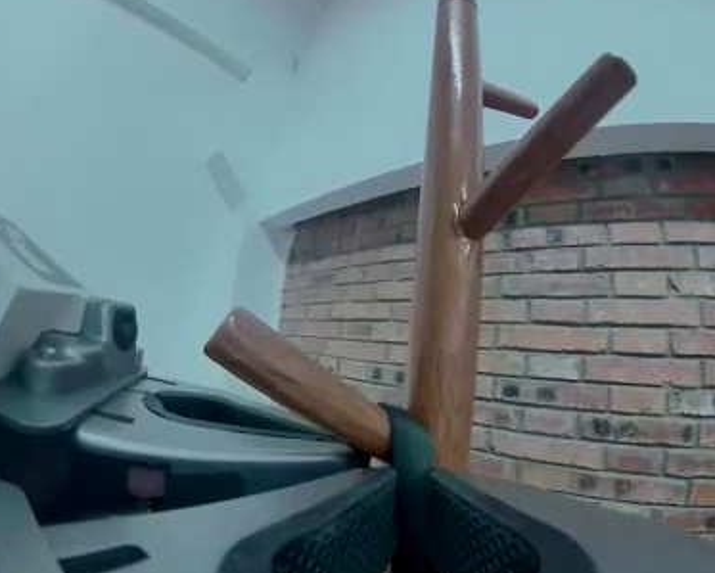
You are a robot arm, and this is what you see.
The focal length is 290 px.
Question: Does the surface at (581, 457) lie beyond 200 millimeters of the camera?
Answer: Yep

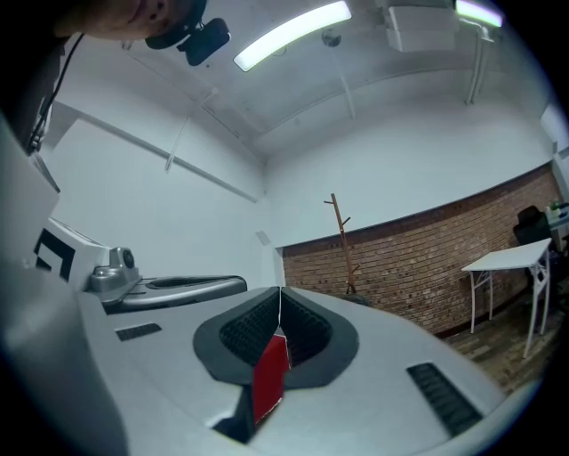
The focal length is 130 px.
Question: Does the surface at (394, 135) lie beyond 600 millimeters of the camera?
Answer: Yep

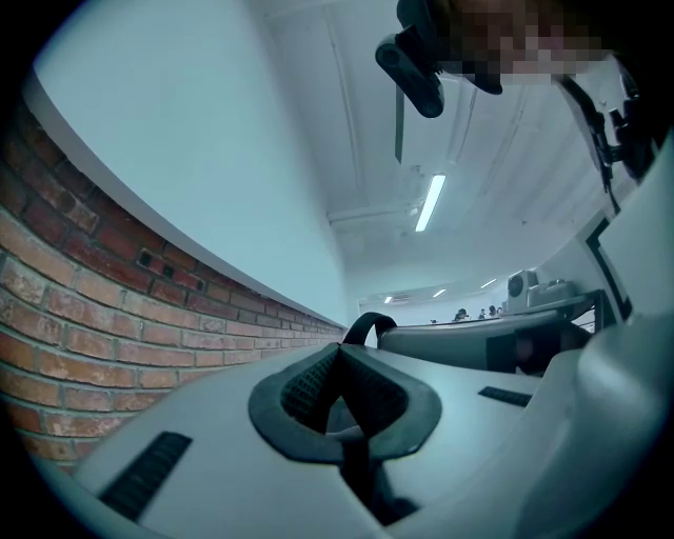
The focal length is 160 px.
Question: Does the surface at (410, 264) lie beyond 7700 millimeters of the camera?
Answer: Nope

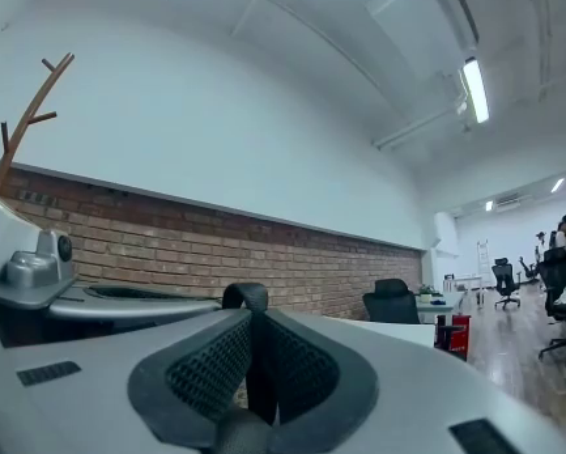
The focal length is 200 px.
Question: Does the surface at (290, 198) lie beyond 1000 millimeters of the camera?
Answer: Yep

